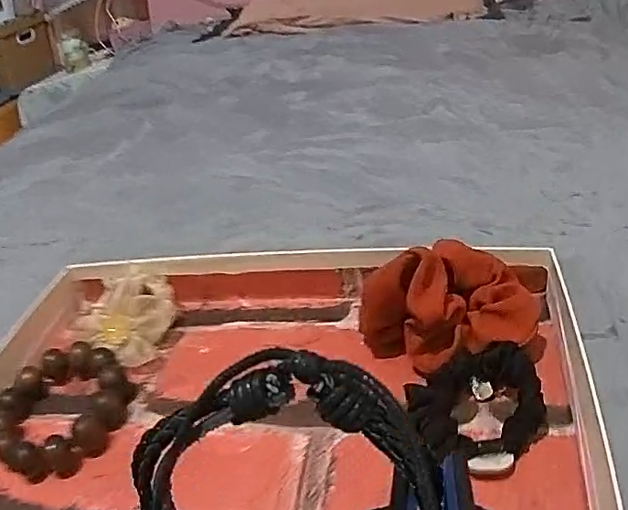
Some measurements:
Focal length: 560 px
The depth of pixel (573, 17) is 1183 mm.
Of pixel (189, 483) and pixel (439, 10), the one nearer the lens is pixel (189, 483).
Pixel (118, 172) appears at a camera distance of 642 mm.
The range from the camera to pixel (393, 17) is 1325 mm.
The real-world distance between pixel (393, 17) and pixel (122, 507) is approximately 1327 mm.
From the look of it, pixel (122, 507) is 239 mm from the camera.
